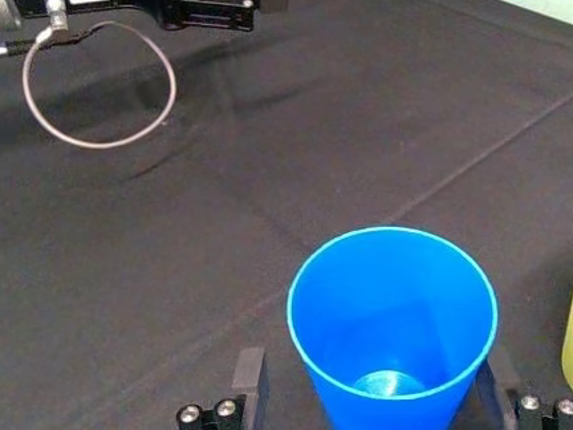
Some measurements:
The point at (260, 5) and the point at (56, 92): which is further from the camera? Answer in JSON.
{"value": "point at (56, 92)"}
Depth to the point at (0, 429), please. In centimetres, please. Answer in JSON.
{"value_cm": 23.7}
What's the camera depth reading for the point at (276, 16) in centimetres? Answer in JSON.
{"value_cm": 51.6}
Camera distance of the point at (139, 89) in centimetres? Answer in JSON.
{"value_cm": 43.5}
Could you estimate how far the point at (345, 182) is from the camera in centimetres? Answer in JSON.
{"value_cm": 32.6}
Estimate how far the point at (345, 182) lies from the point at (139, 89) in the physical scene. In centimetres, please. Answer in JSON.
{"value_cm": 20.7}
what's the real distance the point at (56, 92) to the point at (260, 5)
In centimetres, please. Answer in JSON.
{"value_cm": 22.5}
